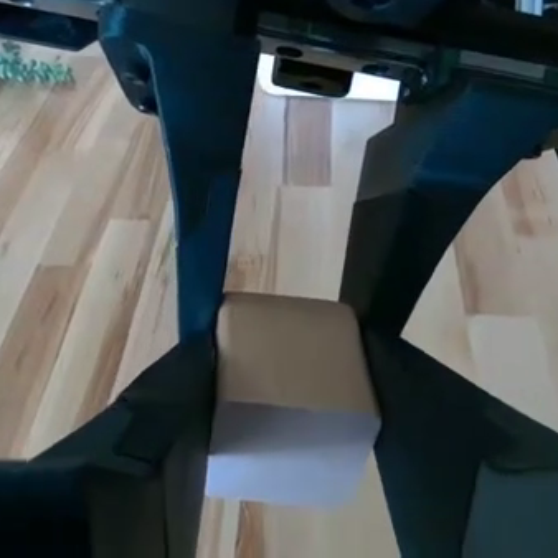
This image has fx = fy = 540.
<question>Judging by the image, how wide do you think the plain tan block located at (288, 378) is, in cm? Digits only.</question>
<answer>2.7</answer>
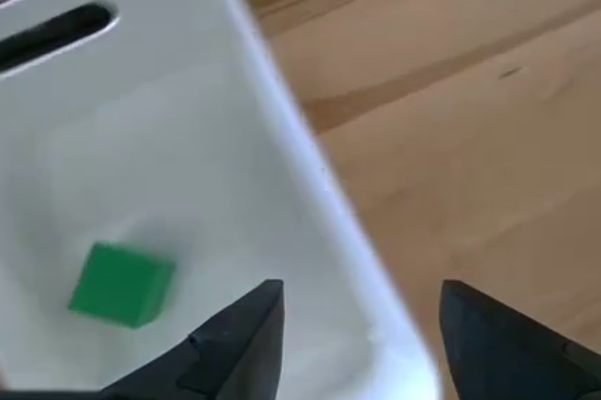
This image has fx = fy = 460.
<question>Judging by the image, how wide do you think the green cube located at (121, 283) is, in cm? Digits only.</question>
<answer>3.8</answer>
